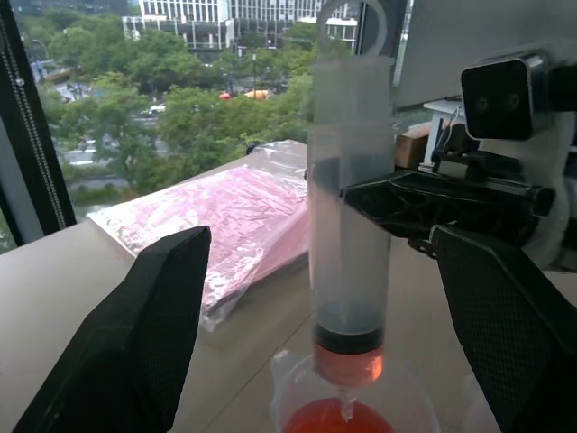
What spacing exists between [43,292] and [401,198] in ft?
1.34

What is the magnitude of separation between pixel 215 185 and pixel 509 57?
50.8cm

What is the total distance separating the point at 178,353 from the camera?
74 mm

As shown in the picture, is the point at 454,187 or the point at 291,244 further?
the point at 291,244

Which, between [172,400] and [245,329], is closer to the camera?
[172,400]

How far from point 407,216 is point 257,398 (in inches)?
8.57

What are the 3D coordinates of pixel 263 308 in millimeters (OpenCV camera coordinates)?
(-29, 100, 394)

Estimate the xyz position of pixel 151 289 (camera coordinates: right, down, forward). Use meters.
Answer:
(-0.026, 0.013, 0.066)

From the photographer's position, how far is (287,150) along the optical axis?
2.406 feet

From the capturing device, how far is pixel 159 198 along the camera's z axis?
568 mm

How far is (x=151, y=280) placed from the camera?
0.223 ft

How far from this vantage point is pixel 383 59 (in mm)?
166

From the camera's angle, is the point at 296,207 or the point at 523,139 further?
the point at 296,207

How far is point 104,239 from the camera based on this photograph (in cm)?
47.3

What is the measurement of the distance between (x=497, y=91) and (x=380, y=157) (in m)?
0.06

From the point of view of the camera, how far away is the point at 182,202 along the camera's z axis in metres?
0.56

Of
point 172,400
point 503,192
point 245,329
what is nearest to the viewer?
point 172,400

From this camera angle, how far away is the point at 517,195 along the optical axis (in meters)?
0.16

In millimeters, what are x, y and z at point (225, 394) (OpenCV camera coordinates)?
(-55, 150, 304)

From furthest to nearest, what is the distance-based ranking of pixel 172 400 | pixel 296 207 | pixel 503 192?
pixel 296 207, pixel 503 192, pixel 172 400

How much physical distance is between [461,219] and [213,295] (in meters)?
0.28

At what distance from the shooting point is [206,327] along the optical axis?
366 millimetres
